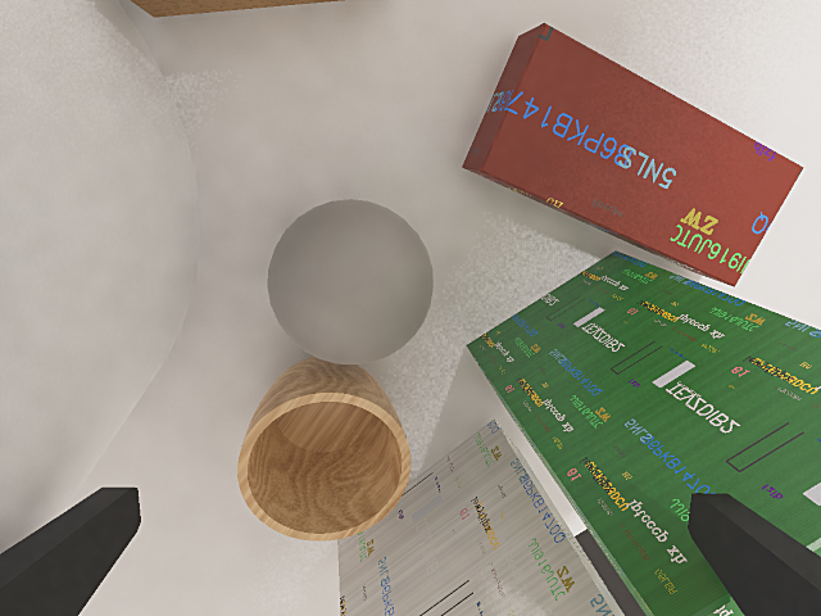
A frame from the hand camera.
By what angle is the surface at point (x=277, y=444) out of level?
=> 78°
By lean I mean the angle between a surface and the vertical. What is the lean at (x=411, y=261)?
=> 41°
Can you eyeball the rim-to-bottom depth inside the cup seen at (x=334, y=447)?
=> 4.4 cm
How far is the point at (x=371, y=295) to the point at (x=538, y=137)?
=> 8.2 cm
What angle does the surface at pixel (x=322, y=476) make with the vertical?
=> 10°
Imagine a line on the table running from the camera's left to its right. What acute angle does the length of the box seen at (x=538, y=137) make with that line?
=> 23°
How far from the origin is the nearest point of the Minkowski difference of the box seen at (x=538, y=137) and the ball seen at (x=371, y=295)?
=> 3.0 cm
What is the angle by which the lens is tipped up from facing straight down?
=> 20°
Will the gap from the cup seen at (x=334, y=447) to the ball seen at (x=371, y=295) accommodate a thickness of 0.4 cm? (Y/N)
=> Y
